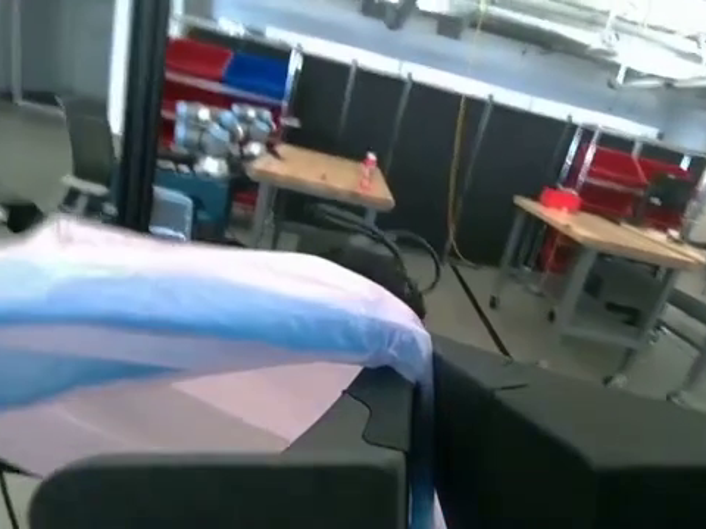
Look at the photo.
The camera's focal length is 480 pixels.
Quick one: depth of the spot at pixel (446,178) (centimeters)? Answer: 460.4 centimeters.
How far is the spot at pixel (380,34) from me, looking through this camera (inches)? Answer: It's roughly 190.6 inches from the lens.
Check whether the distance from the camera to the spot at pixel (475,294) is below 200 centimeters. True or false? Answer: False
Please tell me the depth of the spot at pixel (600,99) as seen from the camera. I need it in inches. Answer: That's 192.3 inches.
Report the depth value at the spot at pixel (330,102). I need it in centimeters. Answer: I'd say 439.9 centimeters.
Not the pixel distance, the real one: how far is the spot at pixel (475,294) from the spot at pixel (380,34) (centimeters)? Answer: About 280.9 centimeters, straight-line.
